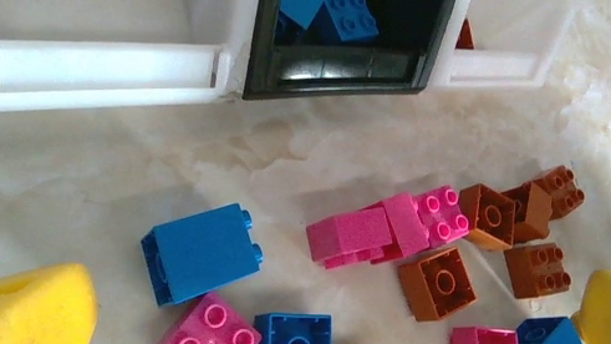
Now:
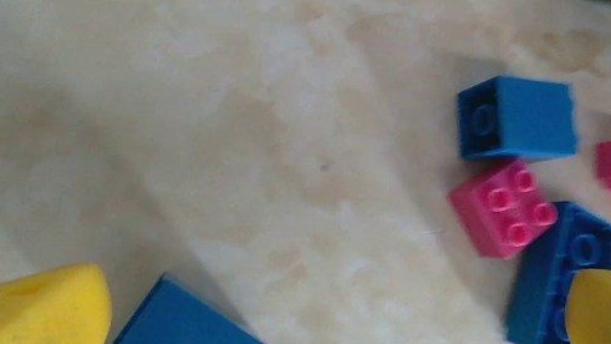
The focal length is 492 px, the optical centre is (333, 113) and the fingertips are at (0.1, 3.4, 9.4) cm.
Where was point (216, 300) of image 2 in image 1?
out of view
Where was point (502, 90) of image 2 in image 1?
[159, 240]
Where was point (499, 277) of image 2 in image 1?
out of view
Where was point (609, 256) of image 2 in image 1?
out of view
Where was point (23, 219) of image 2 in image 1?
out of view
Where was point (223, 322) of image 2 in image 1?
out of view
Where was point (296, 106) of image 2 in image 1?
out of view
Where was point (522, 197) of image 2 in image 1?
[218, 332]
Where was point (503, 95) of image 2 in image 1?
[161, 245]
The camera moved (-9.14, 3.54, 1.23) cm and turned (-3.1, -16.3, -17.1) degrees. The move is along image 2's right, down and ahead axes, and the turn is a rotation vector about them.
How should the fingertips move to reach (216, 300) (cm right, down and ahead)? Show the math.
Same point in image 1: out of view, so can't triangulate
Depth by eye ≈ 17.7 cm
Right of the camera = (x − centre x) × depth / focal length = (216 − 333) × 17.7 / 492 = -4.2 cm
Down from the camera = (y − centre y) × depth / focal length = (300 − 113) × 17.7 / 492 = 6.7 cm
From the fingertips = (right, down, depth) − fingertips = (-4.2, 6.7, 17.7) − (0.1, 3.4, 9.4) = (-4.3, 3.3, 8.3) cm
Between the fingers? no
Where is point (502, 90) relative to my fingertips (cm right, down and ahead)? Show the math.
Same point in image 1: (159, 240)
Lens distortion: small
Without the rotation = (159, 240) rotated by (3.1, 16.3, 17.1) degrees = (282, 173)
Disparity in x = 282 − 502 = -220 px
Pixels from centre = 282 − 333 = -51 px
Depth = (focal length × move right − pixels from centre × move ahead) / disparity = (492 × (-9.14) − (-51) × 1.23) / (-220) = (-4496.88 − (-62.73)) / (-220) = -4434.15 / (-220) = 20.2 cm
Right of the camera = (x − centre x) × depth / focal length = (502 − 333) × 20.2 / 492 = 6.9 cm
Down from the camera = (y − centre y) × depth / focal length = (90 − 113) × 20.2 / 492 = -0.9 cm
From the fingertips = (right, down, depth) − fingertips = (6.9, -0.9, 20.2) − (0.1, 3.4, 9.4) = (6.8, -4.3, 10.8) cm
Between the fingers? no
